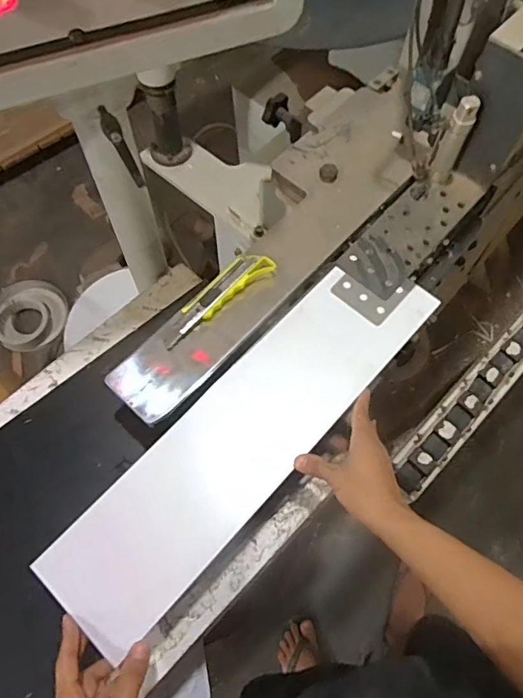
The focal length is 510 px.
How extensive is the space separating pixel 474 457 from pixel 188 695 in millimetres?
1040

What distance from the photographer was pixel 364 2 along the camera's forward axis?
2.865 ft

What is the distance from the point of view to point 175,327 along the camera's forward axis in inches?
24.93

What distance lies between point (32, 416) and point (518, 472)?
1.338 m

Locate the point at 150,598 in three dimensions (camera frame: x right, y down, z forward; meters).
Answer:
(-0.117, 0.262, 0.533)

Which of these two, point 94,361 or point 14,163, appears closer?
point 94,361

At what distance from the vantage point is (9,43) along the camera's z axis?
397mm

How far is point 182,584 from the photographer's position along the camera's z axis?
54.2cm

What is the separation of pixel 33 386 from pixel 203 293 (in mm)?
288

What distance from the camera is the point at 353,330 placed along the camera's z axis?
2.124ft

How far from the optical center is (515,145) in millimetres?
629

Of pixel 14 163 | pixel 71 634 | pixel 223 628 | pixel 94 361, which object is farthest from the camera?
pixel 14 163

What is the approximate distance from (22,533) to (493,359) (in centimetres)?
63.9

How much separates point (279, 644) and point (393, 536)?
984 mm

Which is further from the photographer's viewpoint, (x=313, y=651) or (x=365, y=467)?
(x=313, y=651)

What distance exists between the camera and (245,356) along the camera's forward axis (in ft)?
2.102

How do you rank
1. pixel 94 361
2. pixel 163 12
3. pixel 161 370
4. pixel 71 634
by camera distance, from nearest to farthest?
1. pixel 163 12
2. pixel 71 634
3. pixel 161 370
4. pixel 94 361

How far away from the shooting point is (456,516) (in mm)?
1414

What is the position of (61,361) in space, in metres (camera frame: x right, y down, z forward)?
(-0.292, 0.018, 0.739)

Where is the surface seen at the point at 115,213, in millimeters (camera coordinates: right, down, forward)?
(-196, -181, 677)

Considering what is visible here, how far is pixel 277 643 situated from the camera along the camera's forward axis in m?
1.285

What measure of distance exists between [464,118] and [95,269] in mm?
1272

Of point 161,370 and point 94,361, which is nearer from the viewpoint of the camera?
point 161,370
